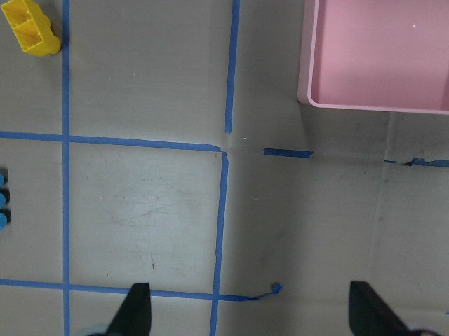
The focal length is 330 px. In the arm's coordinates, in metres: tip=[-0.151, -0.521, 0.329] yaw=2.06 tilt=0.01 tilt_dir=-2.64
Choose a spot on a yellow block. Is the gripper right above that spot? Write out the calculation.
Yellow block: at (31, 27)
Where the gripper would land: (236, 184)
Offset right in the image ≈ -0.262 m
Offset up in the image ≈ 0.222 m
Image right, in the arm's axes = (cos(yaw), sin(yaw)) = (cos(2.06), sin(2.06)) = (-0.470, 0.883)
Image up, in the arm's axes = (-sin(yaw), cos(yaw)) = (-0.883, -0.470)
Move = offset right × image right + offset up × image up = -0.262 × (-0.470, 0.883) + 0.222 × (-0.883, -0.470) = (-0.073, -0.336) m
New position = tip + move = (-0.151, -0.521) + (-0.073, -0.336) = (-0.224, -0.857) m
Distance to move = √((-0.073)² + (-0.336)²) = 0.344 m
Lined up (within 0.02 m)? 0.344 ≥ 0.02, so no
